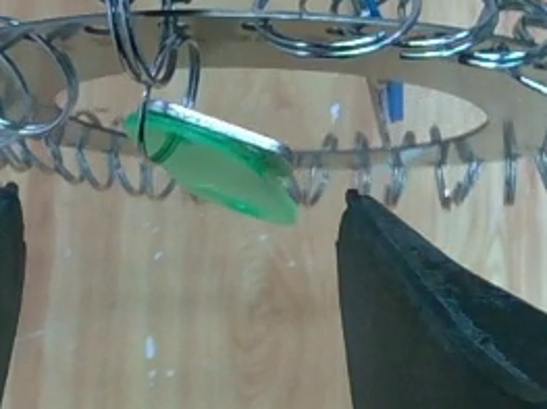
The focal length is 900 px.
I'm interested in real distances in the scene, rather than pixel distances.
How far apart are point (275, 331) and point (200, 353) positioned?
3.3 cm

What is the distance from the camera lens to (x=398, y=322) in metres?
0.112

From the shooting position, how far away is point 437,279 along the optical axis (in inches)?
4.33

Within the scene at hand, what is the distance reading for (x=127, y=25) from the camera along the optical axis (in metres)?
0.114

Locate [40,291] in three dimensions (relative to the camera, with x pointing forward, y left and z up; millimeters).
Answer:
(390, 102, -38)

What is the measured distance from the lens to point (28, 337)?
38.9 centimetres

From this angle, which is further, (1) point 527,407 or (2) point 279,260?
(2) point 279,260

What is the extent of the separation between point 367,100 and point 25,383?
189 millimetres

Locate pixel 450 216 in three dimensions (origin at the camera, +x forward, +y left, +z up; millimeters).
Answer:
(373, -70, -4)

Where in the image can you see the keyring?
(518, 67)

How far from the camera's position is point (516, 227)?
0.369m

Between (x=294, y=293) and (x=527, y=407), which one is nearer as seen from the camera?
(x=527, y=407)

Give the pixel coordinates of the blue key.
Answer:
(389, 104)

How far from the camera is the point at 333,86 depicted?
0.385 m

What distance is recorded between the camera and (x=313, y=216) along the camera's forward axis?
0.379 m

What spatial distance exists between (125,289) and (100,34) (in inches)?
10.89

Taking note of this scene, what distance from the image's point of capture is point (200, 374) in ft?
1.239

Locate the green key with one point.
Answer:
(221, 165)
